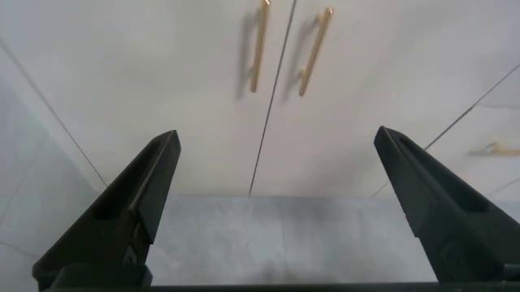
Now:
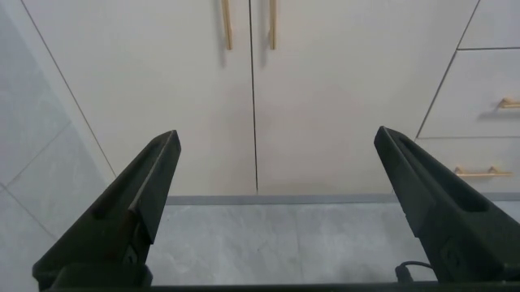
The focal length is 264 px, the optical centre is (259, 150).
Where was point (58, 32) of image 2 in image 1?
[32, 47]
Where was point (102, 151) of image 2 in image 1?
[87, 158]
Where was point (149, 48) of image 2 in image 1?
[155, 74]
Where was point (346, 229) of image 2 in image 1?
[326, 225]
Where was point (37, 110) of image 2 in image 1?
[11, 135]
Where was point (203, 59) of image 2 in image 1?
[219, 90]
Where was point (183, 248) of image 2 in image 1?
[174, 243]
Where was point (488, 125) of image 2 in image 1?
[472, 157]
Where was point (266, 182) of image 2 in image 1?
[261, 187]
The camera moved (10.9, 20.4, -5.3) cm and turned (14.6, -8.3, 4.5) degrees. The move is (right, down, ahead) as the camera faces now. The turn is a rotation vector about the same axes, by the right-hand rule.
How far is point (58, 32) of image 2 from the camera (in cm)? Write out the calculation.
Same point in image 1: (32, 47)
Lens distortion: too large to triangulate
Estimated depth ≈ 49.5 cm
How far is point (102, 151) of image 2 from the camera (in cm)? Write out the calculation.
Same point in image 1: (87, 158)
Lens distortion: small
Corrected for the turn = (87, 158) rotated by (-14.6, 8.3, -4.5) degrees = (135, 236)
Disparity in y = 236 - 151 = 85 px
Pixels from centre = 236 - 150 = 86 px
Depth = (focal length * move down - pixels from centre * move ahead) / disparity = (264 * 20.4 - 86 * (-5.3)) / 85 = (5385.6 - (-455.8)) / 85 = 5841.4 / 85 = 68.7 cm
